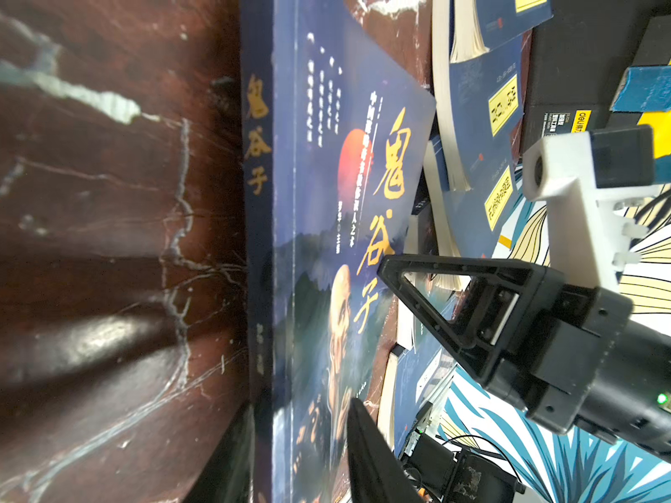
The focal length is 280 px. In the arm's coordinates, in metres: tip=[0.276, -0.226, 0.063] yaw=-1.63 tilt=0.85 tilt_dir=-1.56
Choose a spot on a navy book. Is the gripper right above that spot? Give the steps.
Navy book: pixel (336, 110)
Where the gripper would land: (279, 391)
Gap right in the image ≈ 0.045 m
Gap up in the image ≈ 0.087 m
Image right, in the arm's axes = (cos(yaw), sin(yaw)) = (cos(-1.63), sin(-1.63)) = (-0.059, -0.998)
Image up, in the arm's axes = (-sin(yaw), cos(yaw)) = (0.998, -0.059)
Move = gap right × image right + gap up × image up = 0.045 × (-0.059, -0.998) + 0.087 × (0.998, -0.059) = (0.084, -0.050) m
Target = tip + move = (0.276, -0.226) + (0.084, -0.050) = (0.360, -0.276) m
Length of the move = √(0.084² + (-0.050)²) = 0.098 m
Lined up (within 0.02 m)? 0.098 ≥ 0.02, so no
